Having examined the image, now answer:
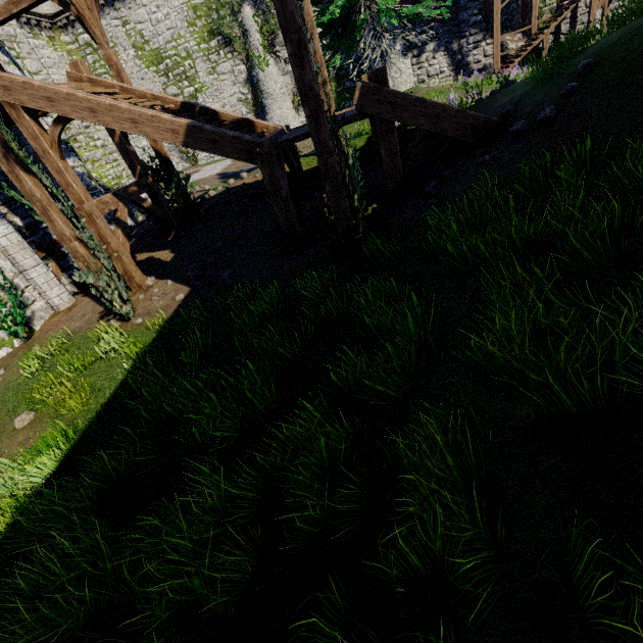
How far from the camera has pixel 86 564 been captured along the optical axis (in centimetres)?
328

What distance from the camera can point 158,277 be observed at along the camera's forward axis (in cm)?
996

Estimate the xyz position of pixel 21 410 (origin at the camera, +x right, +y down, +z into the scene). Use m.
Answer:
(-5.69, 1.70, 6.17)

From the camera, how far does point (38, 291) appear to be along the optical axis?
9.89 metres

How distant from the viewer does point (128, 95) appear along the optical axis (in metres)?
9.18

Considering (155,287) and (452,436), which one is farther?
(155,287)

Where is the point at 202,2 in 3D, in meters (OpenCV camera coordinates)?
(-9.34, -25.00, 25.67)

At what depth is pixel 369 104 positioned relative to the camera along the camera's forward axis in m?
6.75

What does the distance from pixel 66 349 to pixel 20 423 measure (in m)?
2.64

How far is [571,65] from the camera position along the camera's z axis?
247 inches

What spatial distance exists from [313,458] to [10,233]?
10910 millimetres

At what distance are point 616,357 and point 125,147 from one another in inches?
505

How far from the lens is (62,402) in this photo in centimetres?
598

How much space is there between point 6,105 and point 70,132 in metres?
10.9

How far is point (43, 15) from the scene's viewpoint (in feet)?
84.2

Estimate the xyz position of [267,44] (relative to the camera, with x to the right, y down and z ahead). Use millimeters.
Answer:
(-4379, -22549, 26660)

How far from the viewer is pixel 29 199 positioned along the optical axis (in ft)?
22.5

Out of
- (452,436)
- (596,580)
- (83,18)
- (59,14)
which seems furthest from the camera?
(59,14)

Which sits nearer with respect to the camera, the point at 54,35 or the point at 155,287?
the point at 155,287

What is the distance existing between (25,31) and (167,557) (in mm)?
38200

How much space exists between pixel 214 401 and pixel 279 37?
32.9 meters

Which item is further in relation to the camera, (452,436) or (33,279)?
(33,279)

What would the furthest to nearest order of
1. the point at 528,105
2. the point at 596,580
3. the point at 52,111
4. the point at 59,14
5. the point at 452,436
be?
1. the point at 59,14
2. the point at 52,111
3. the point at 528,105
4. the point at 452,436
5. the point at 596,580
